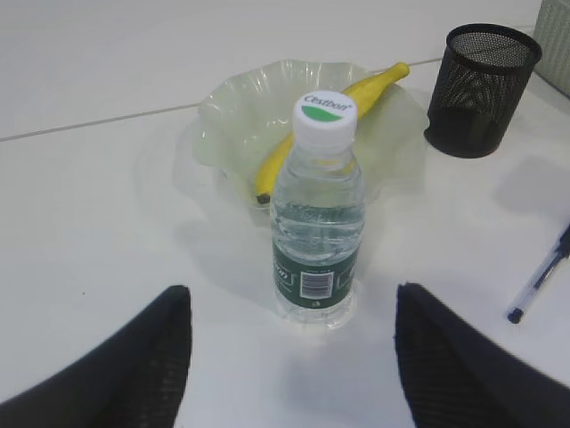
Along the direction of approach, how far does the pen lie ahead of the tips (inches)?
8.9 inches
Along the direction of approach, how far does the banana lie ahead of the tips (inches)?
13.3 inches
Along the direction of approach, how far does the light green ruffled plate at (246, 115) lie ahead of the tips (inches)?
13.9 inches
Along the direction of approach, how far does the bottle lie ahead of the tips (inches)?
4.8 inches
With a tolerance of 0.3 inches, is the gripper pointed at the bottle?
No
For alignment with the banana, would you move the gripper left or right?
Right
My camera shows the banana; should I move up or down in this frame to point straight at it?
Up
